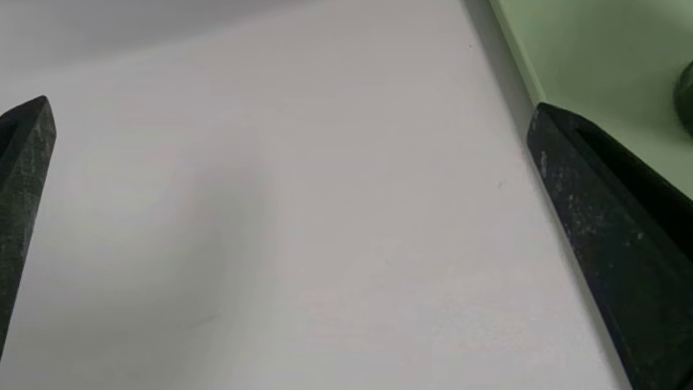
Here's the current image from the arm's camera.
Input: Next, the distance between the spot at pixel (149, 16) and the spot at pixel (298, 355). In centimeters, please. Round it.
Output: 16 cm
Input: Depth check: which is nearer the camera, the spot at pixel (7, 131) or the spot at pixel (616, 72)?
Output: the spot at pixel (7, 131)
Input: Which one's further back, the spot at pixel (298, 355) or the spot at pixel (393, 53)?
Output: the spot at pixel (393, 53)
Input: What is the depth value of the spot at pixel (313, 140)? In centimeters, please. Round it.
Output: 27 cm
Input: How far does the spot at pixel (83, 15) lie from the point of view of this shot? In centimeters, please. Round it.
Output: 27 cm
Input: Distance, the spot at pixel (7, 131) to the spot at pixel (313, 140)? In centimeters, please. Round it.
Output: 17 cm
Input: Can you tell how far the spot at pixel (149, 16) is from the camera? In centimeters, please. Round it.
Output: 28 cm
